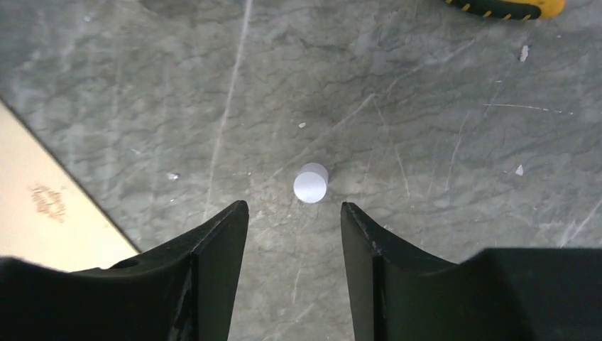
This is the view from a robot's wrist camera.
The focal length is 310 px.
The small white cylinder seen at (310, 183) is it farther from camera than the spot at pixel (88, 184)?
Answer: no
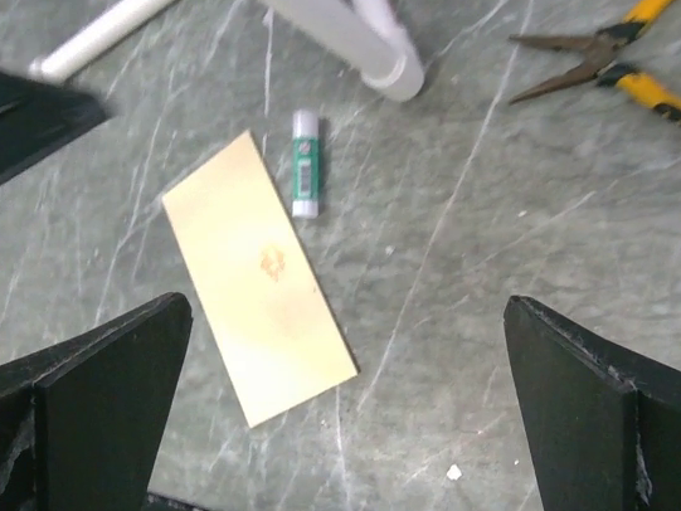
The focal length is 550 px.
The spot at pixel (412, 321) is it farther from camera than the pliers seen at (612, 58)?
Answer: yes
